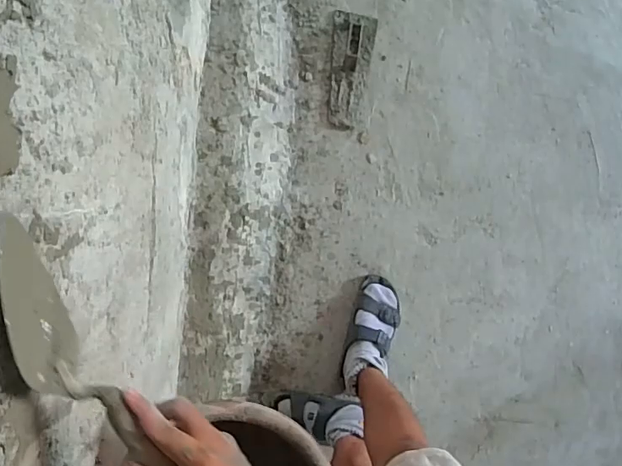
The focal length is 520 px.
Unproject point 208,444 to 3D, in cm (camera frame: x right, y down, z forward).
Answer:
(-7.7, 17.1, 39.4)

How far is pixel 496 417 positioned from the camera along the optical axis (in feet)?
4.110

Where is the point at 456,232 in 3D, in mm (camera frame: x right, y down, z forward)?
(355, -11, 1229)

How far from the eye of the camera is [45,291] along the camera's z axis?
394mm

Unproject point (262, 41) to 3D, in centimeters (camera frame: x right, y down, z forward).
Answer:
(-8.6, -44.5, 116.6)

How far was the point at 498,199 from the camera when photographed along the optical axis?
121.7 cm

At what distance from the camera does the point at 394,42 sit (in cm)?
119.9

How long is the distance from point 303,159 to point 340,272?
0.895 ft

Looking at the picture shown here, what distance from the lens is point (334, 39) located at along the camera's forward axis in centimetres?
120.0

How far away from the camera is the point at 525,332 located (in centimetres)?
123.4

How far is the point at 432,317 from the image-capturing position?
123.9cm

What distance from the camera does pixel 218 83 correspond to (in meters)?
1.146

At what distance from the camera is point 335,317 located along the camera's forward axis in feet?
4.066
